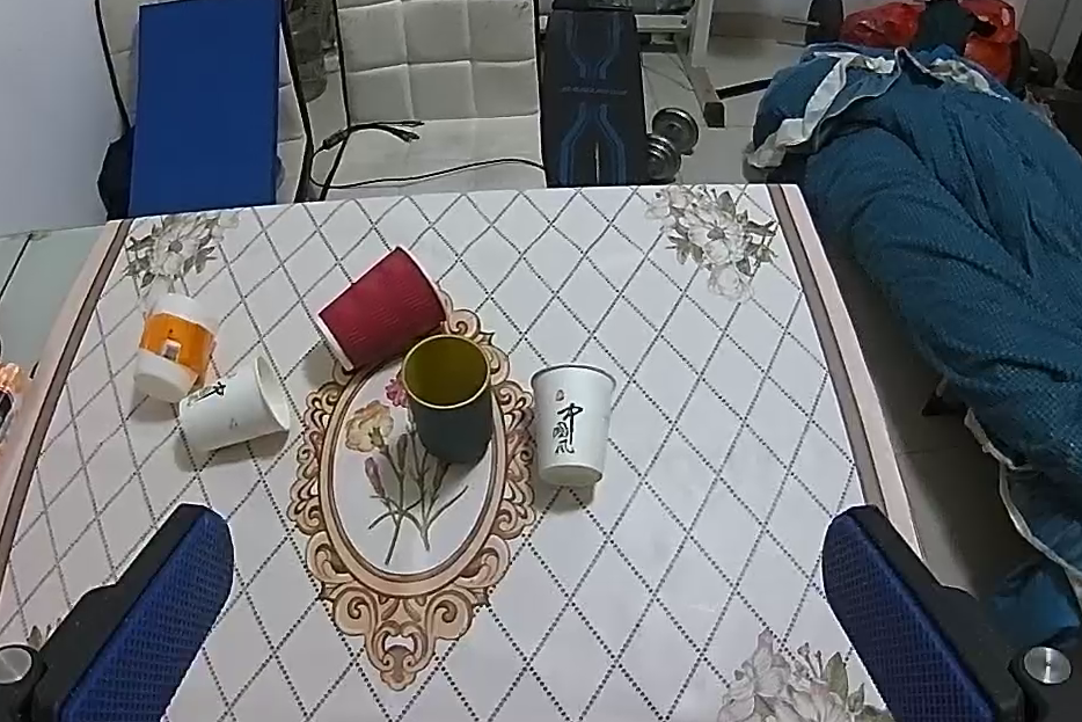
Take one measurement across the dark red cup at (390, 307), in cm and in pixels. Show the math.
Actual span ≈ 11.2 cm
Opposite edges: (331, 352), (428, 279)
Apparent span = sqrt((428 - 331)^2 + (352 - 279)^2) = 121 px
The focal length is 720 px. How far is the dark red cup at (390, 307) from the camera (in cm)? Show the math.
Distance = focal length * actual span / apparent span = 720 * 11.2 / 121 = 66.6 cm
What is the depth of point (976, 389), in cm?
111.8
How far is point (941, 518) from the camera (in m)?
1.303
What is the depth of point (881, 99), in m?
1.575
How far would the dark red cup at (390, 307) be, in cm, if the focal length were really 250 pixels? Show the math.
Distance = focal length * actual span / apparent span = 250 * 11.2 / 121 = 23.1 cm
